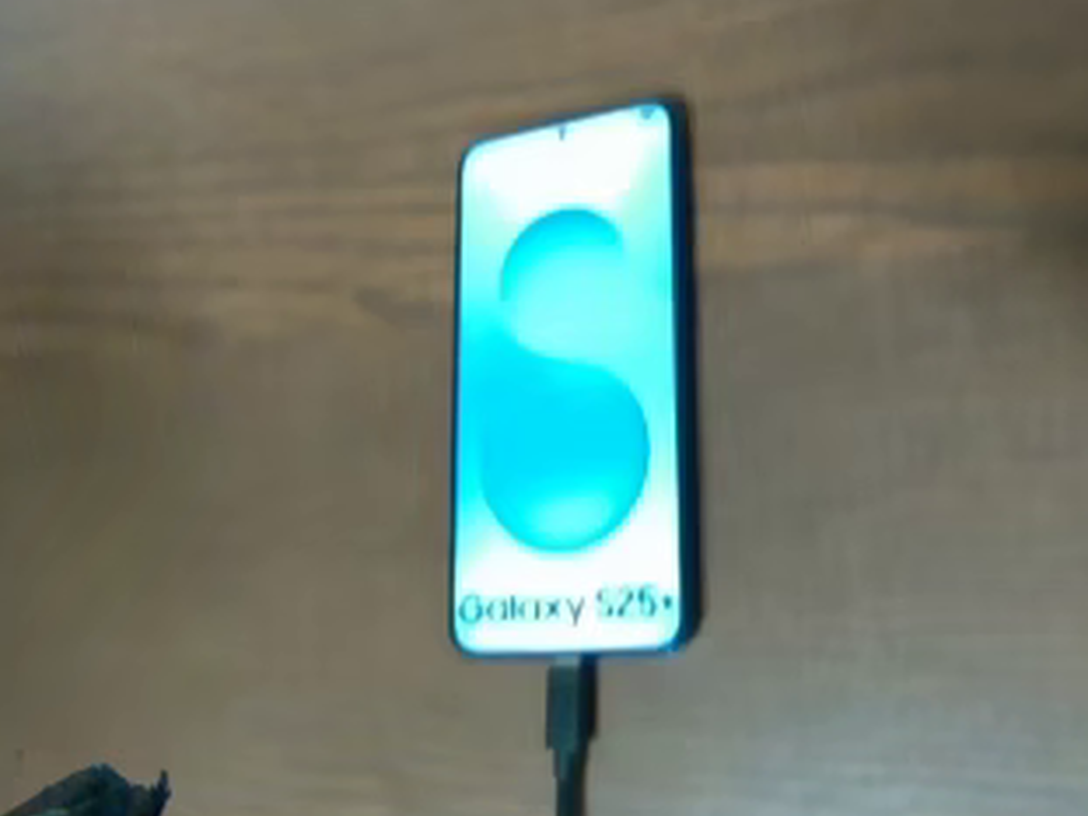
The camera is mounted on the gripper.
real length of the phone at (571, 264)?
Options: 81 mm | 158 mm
158 mm

